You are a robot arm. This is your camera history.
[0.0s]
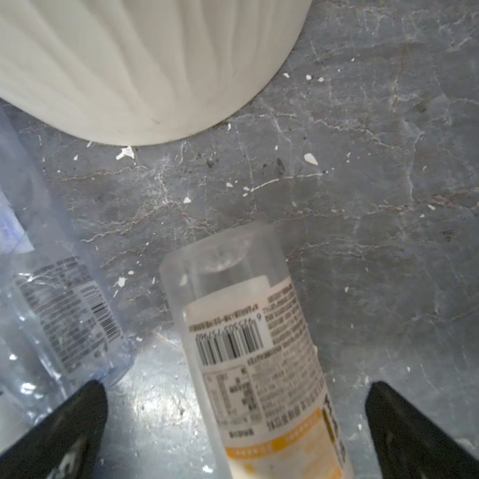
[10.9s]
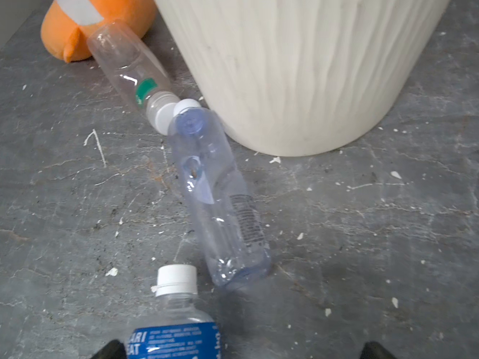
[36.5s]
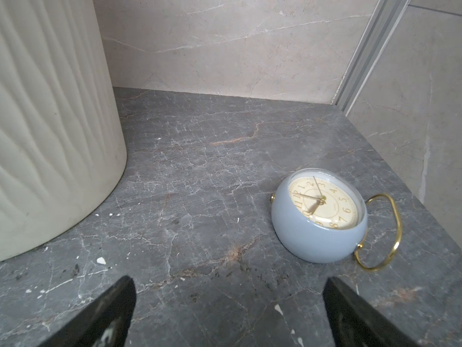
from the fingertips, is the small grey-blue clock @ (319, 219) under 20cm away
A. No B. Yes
B
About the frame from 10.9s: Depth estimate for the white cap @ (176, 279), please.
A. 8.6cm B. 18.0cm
B
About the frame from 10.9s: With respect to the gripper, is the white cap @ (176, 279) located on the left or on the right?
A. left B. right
A
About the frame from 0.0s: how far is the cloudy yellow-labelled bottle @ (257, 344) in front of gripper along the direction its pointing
1.1cm.
